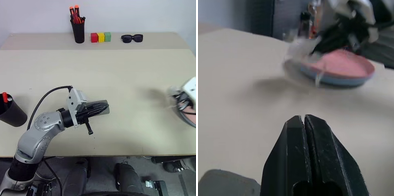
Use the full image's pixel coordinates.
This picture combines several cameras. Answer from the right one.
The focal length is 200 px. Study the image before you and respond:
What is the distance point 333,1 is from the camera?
27.0 centimetres

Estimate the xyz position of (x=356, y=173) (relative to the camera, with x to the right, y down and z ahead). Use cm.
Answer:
(1.9, 2.4, 6.3)

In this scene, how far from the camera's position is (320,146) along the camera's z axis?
68 mm

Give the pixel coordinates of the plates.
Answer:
(340,70)

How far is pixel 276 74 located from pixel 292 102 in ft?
0.36

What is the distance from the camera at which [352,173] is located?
6.3 cm

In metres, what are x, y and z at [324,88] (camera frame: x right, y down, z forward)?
(0.057, -0.018, 0.404)

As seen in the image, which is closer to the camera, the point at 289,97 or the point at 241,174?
the point at 241,174

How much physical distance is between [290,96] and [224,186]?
0.708 ft

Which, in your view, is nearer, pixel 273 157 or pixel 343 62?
pixel 273 157

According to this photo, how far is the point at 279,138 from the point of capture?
7.6 centimetres

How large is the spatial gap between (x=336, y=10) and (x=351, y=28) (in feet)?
0.13

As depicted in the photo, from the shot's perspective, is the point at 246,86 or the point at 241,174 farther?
the point at 246,86

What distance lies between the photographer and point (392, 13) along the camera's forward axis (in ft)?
1.00

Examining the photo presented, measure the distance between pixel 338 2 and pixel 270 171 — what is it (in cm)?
26.0

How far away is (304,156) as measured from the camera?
0.212 feet

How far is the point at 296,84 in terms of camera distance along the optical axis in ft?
1.32

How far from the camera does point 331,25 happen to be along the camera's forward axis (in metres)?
0.32
